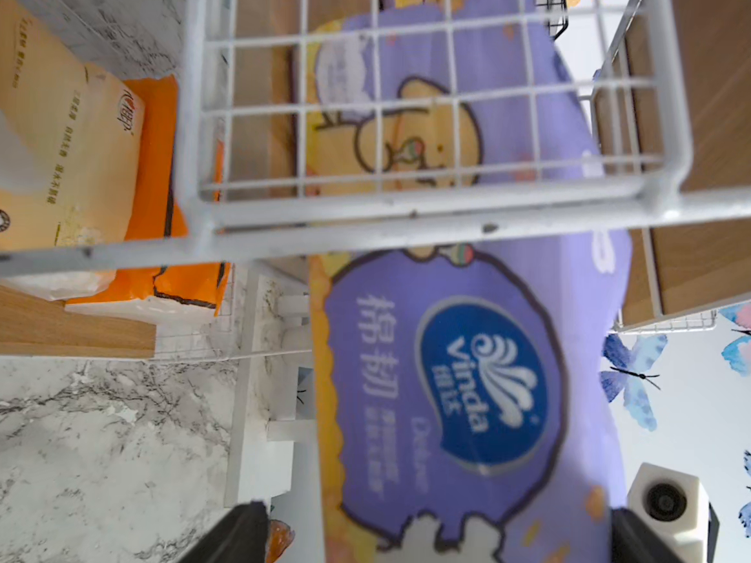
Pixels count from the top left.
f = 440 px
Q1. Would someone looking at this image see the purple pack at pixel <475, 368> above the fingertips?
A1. yes

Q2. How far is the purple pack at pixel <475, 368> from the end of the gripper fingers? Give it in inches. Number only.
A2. 1.7

